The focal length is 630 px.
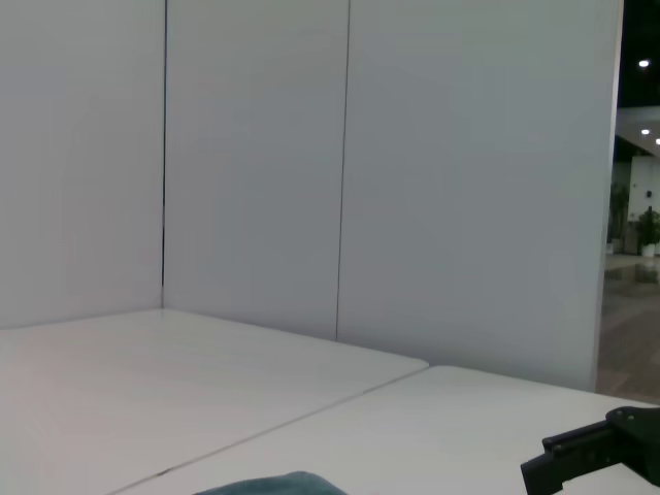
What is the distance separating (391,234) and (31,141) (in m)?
0.528

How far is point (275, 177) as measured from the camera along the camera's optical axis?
38.09 inches

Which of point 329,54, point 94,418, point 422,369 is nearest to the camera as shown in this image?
point 94,418

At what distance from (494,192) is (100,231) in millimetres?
601

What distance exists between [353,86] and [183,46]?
0.343m

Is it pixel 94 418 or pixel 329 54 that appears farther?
pixel 329 54

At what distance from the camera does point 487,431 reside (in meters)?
0.525

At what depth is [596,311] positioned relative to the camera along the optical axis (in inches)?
28.75

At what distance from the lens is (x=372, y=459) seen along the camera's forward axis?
461 mm

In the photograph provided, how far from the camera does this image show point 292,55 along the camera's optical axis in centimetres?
94.1

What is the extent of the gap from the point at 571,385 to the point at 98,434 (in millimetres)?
527

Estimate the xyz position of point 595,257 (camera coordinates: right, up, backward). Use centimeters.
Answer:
(31.2, -0.8, -72.7)

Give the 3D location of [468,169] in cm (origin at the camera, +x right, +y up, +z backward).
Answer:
(18.5, 10.3, -80.4)

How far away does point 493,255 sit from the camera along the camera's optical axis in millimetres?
792

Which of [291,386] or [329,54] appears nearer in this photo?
[291,386]

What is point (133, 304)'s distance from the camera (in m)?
1.047

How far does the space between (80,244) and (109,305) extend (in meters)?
0.111

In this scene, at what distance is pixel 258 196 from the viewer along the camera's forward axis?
98.8 centimetres

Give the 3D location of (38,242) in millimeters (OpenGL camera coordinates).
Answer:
(-414, 11, -923)

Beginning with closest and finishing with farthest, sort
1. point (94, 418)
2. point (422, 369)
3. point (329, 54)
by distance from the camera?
point (94, 418) → point (422, 369) → point (329, 54)

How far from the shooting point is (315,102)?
92.4 cm

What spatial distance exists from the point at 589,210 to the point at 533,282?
105 mm

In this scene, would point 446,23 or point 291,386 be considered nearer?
point 291,386
